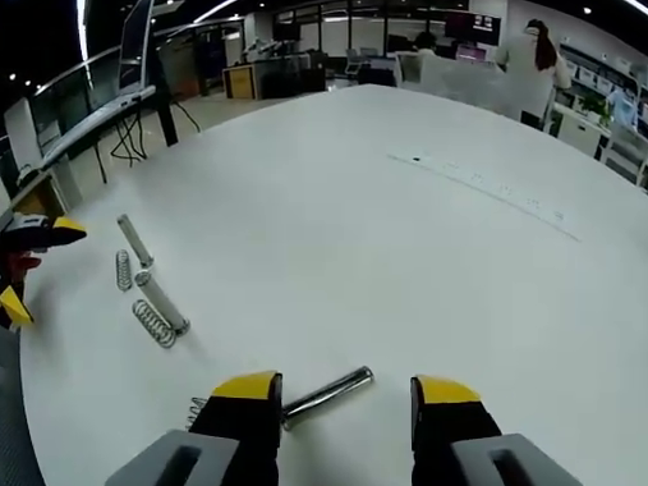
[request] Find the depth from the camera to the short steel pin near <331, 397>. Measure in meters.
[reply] 0.130 meters
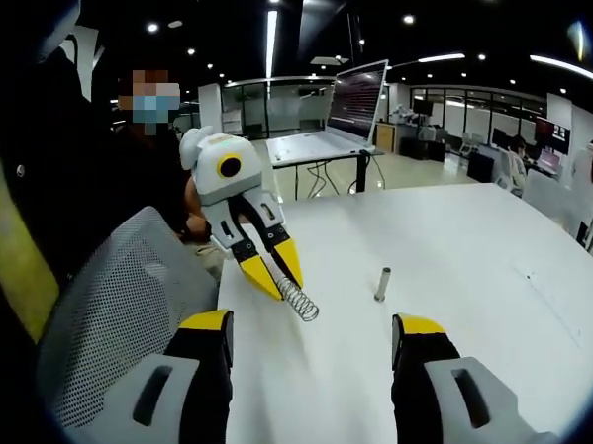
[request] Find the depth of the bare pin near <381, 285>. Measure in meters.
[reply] 0.255 meters
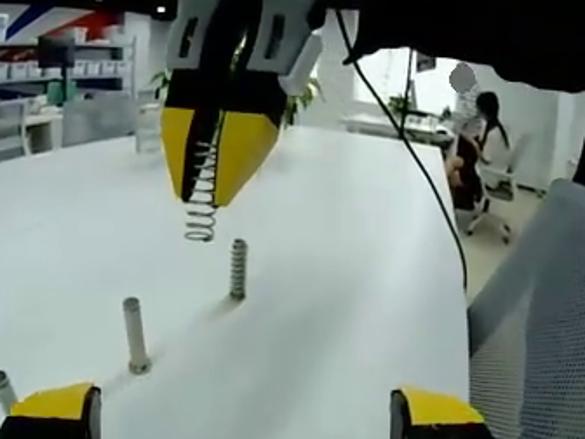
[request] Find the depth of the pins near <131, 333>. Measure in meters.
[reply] 0.218 meters
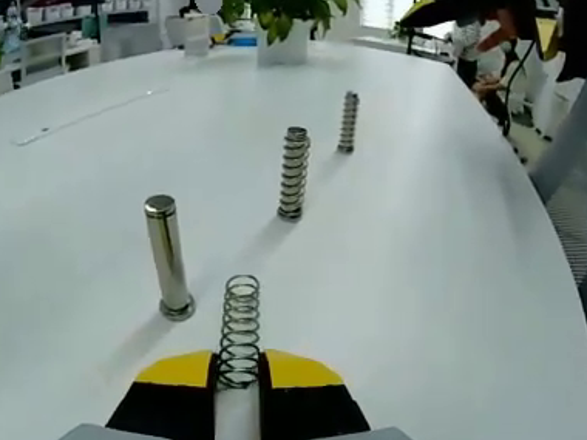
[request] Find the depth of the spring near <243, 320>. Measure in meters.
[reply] 0.138 meters
